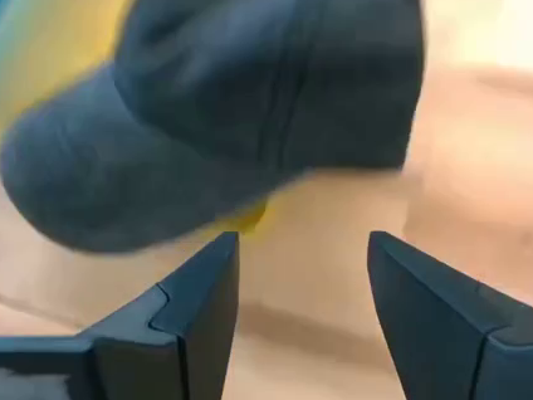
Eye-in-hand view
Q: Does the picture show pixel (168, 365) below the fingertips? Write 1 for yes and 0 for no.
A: 1
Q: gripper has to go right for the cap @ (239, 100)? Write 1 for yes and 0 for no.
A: 0
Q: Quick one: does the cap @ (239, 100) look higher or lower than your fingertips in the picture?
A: higher
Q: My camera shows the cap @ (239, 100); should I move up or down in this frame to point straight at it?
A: up
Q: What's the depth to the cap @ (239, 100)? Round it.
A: 12 centimeters
